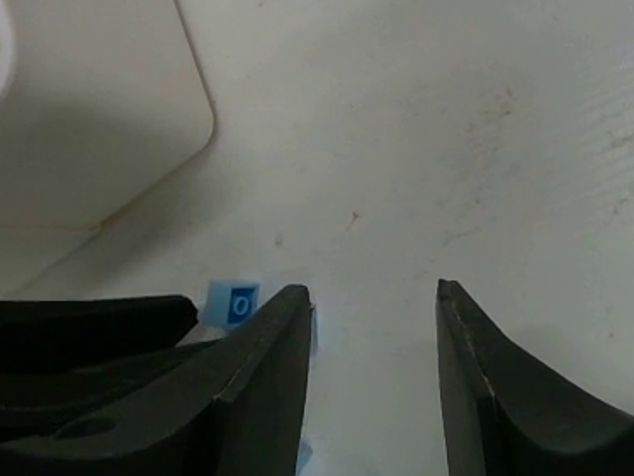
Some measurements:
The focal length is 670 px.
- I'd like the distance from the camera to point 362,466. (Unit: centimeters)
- Approximately 22.1 centimeters
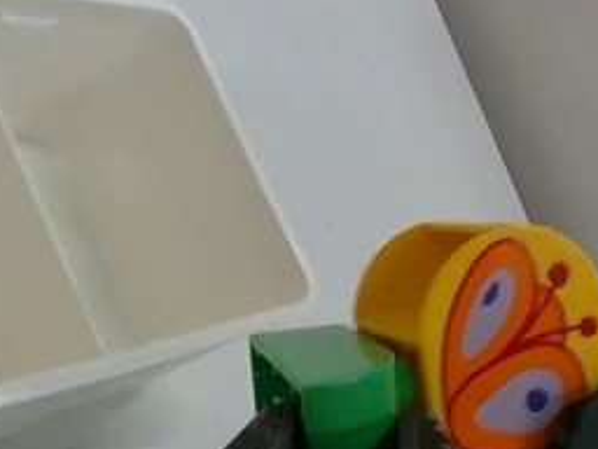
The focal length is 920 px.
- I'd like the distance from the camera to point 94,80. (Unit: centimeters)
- Approximately 40.2 centimeters
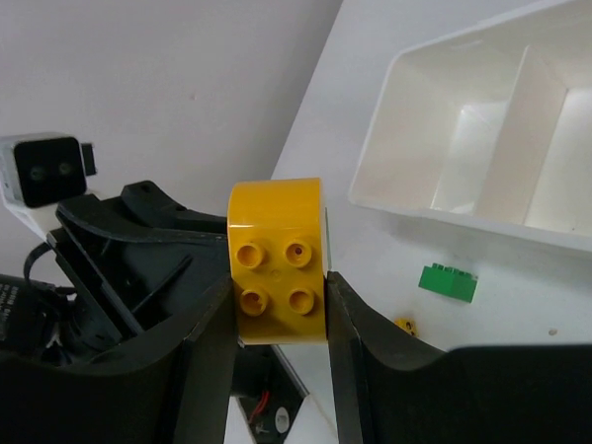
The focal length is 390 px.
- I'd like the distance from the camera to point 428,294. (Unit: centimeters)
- Approximately 35.7 centimeters
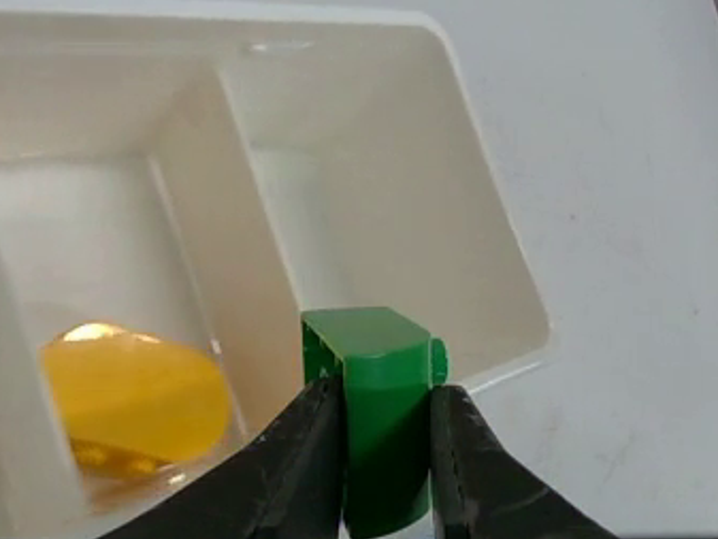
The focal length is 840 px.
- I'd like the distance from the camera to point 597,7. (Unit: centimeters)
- Approximately 59.2 centimeters
